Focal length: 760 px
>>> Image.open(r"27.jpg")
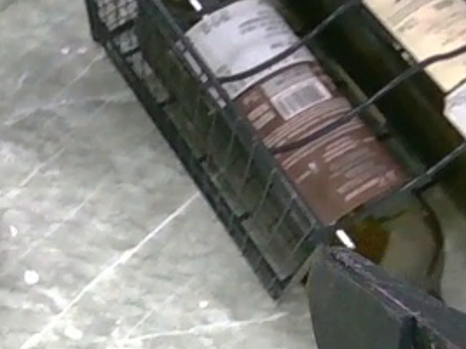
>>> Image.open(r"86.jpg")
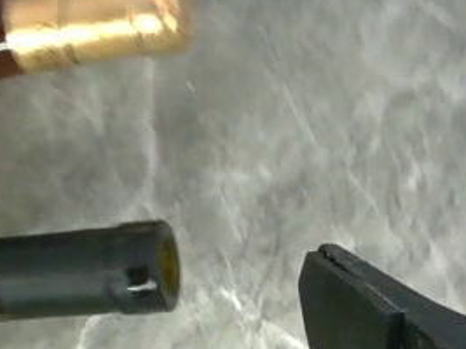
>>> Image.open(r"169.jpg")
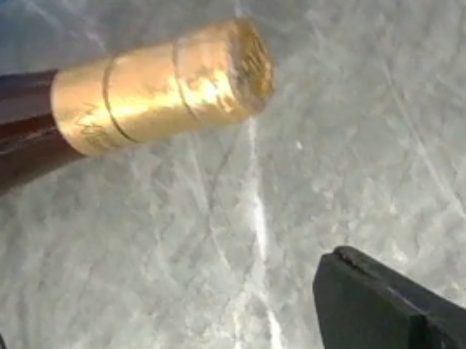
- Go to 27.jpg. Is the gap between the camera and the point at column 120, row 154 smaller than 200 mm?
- No
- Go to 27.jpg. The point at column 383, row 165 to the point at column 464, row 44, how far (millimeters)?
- 80 mm
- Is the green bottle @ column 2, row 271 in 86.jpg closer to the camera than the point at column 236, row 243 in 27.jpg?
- Yes
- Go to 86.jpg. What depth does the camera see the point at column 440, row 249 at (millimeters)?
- 285 mm
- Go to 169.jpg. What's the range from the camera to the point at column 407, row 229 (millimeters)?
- 228 mm
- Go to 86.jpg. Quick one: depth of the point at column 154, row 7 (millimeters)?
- 255 mm
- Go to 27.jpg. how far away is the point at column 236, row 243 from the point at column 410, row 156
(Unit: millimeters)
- 106 mm
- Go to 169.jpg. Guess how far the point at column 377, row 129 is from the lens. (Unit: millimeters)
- 231 mm
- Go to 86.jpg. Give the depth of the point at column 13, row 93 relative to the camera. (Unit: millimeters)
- 310 mm
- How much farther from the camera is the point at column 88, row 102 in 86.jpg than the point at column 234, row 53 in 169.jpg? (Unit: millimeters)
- 102 mm
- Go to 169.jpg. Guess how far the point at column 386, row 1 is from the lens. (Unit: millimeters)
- 230 mm
